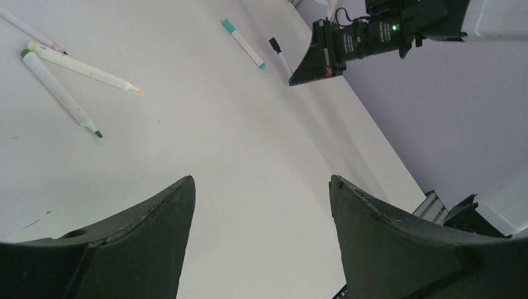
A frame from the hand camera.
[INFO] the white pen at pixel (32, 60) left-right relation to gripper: left
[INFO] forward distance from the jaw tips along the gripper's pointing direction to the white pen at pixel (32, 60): 6 inches
